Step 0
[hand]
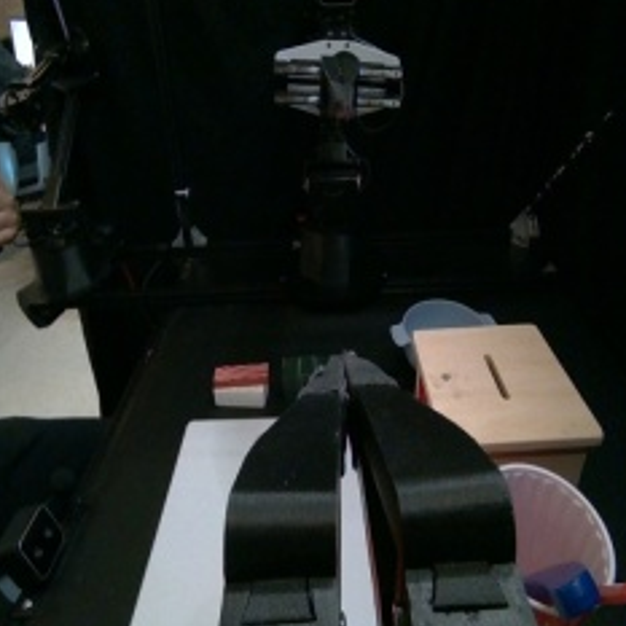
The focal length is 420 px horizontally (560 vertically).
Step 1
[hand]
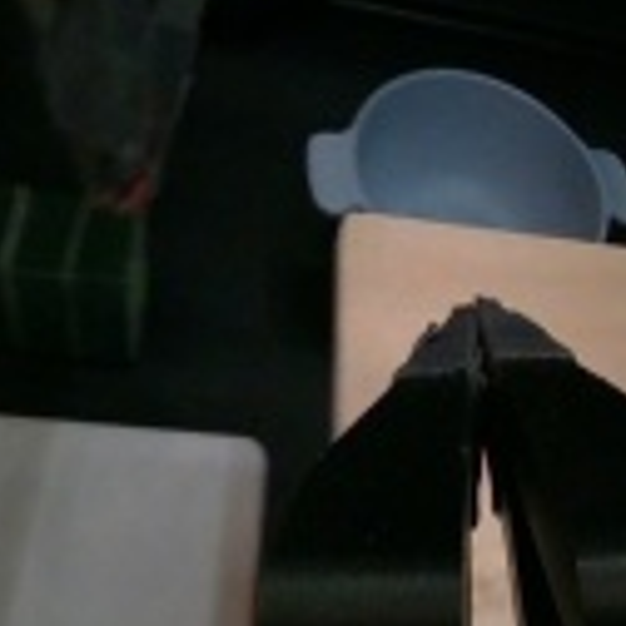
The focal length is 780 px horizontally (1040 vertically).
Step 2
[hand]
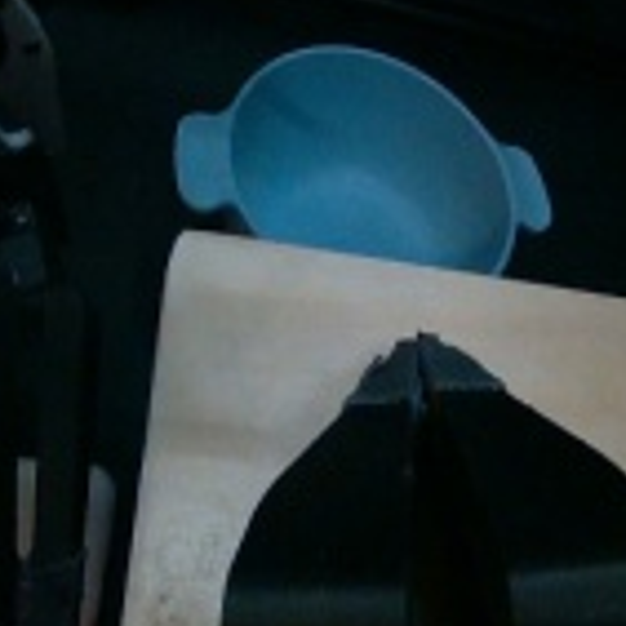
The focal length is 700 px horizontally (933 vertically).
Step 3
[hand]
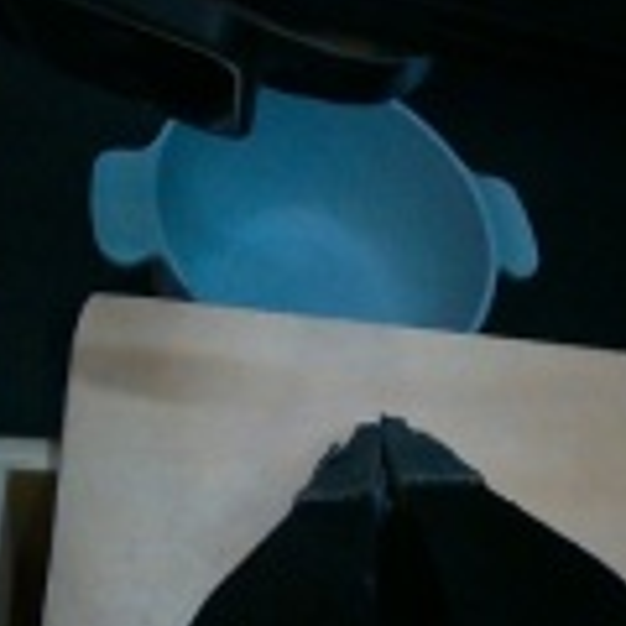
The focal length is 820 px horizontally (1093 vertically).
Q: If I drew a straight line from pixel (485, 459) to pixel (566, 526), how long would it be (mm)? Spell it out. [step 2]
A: Sixteen millimetres.
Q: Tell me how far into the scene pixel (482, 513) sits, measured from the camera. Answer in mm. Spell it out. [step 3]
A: One hundred four millimetres.
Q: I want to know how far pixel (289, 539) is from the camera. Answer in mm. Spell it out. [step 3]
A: One hundred millimetres.
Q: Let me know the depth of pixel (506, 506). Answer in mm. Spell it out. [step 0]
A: Seventy-one millimetres.
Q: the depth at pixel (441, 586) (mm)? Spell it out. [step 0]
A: Sixty-nine millimetres.
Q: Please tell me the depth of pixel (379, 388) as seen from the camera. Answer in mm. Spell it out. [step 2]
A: One hundred fifteen millimetres.
